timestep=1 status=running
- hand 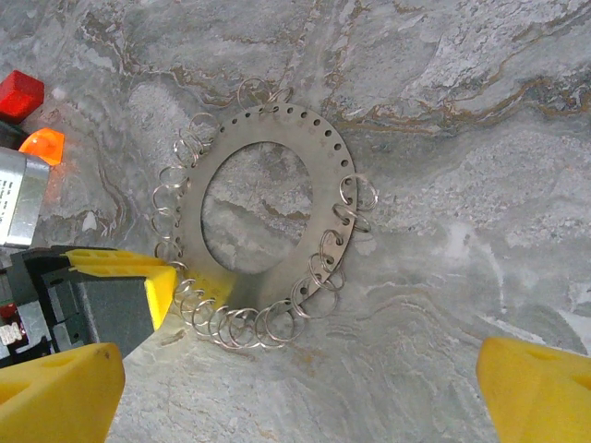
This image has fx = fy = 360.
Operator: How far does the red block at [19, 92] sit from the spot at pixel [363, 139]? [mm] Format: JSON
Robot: {"answer_mm": 402}
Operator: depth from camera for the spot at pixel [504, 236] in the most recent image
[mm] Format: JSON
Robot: {"answer_mm": 160}
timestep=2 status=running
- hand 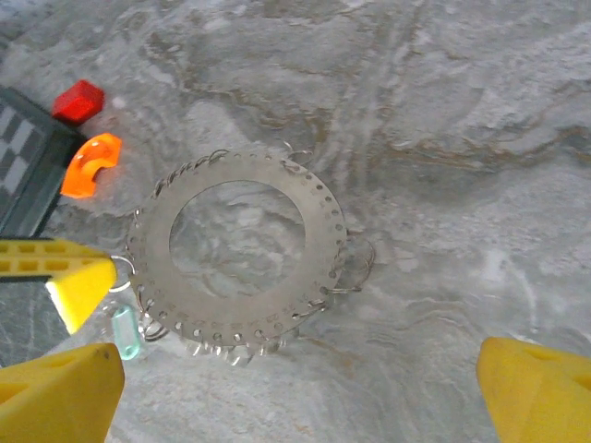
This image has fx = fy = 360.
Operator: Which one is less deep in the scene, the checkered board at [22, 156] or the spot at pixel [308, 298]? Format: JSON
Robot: {"answer": "spot at pixel [308, 298]"}
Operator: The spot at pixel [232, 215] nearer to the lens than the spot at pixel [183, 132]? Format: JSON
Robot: {"answer": true}
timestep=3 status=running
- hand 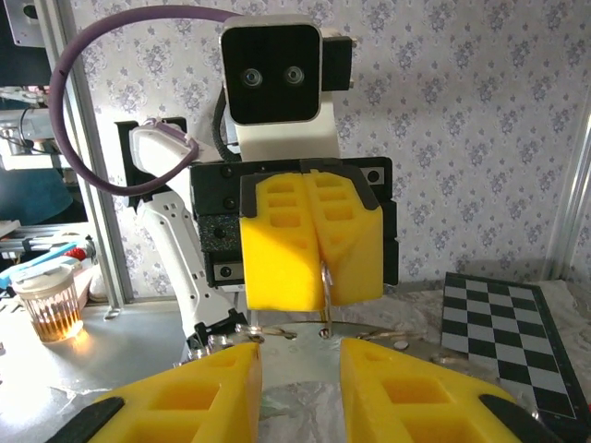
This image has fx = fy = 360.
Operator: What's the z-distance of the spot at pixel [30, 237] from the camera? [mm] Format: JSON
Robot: {"answer_mm": 1094}
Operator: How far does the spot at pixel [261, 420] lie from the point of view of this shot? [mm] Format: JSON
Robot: {"answer_mm": 502}
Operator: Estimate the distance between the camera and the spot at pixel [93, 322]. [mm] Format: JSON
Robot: {"answer_mm": 722}
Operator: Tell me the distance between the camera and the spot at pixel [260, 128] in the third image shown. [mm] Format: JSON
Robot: {"answer_mm": 174}
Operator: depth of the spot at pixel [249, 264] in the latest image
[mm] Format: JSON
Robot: {"answer_mm": 121}
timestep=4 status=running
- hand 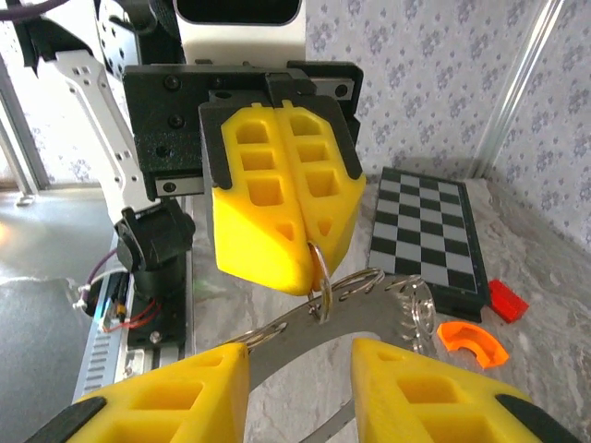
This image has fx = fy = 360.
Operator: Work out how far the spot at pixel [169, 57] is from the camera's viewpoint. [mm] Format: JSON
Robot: {"answer_mm": 238}
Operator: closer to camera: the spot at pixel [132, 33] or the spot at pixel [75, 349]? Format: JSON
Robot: {"answer": "spot at pixel [132, 33]"}
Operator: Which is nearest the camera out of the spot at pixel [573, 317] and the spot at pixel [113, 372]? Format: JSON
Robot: {"answer": "spot at pixel [113, 372]"}
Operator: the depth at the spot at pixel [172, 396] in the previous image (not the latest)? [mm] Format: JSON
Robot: {"answer_mm": 71}
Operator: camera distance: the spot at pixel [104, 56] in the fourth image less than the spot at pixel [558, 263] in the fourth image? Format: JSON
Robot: {"answer": true}
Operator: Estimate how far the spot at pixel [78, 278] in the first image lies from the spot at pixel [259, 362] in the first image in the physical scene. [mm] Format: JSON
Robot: {"answer_mm": 109}
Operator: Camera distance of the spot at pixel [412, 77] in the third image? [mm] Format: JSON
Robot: {"answer_mm": 695}
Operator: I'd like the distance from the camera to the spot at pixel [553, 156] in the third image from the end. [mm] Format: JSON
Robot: {"answer_mm": 188}
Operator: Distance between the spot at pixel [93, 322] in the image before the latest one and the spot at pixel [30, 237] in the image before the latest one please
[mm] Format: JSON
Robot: {"answer_mm": 571}
